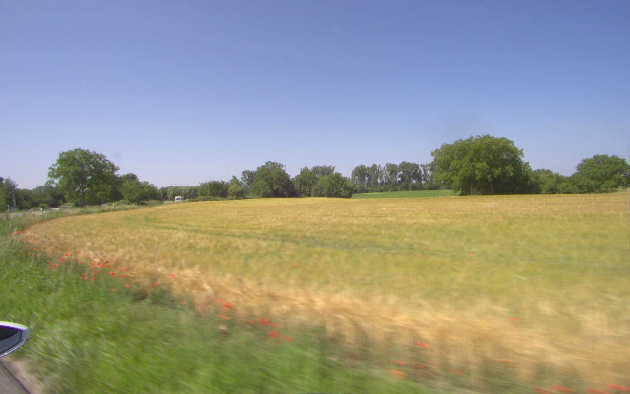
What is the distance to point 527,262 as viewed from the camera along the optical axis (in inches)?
298

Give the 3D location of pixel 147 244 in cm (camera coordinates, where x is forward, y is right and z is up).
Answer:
(1132, -591, -139)

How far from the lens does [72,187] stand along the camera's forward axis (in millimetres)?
65811

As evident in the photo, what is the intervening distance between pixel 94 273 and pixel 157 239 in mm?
5791

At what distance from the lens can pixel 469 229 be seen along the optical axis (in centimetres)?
1344

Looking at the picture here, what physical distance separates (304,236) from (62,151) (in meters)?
69.5

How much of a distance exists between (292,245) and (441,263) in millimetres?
5065

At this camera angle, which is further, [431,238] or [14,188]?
[14,188]

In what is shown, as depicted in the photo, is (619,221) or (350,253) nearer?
(350,253)

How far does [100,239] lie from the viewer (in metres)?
12.5

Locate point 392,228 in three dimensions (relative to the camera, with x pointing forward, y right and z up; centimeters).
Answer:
(1404, 338, -105)

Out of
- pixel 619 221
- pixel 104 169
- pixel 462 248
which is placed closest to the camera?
pixel 462 248

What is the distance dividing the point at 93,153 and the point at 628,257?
79.7 metres

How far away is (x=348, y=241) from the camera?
10.9 m

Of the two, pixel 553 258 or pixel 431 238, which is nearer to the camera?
pixel 553 258

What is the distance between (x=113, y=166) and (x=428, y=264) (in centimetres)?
7558

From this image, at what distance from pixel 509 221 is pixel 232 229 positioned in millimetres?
13195

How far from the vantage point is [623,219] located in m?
15.6

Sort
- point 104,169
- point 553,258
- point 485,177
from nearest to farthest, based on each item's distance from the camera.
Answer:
point 553,258
point 104,169
point 485,177

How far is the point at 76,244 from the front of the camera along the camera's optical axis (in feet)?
32.6

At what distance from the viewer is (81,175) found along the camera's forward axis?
63143mm

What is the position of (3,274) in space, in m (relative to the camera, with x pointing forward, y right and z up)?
(5.57, -5.38, -1.18)

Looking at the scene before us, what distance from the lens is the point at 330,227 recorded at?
1555 centimetres
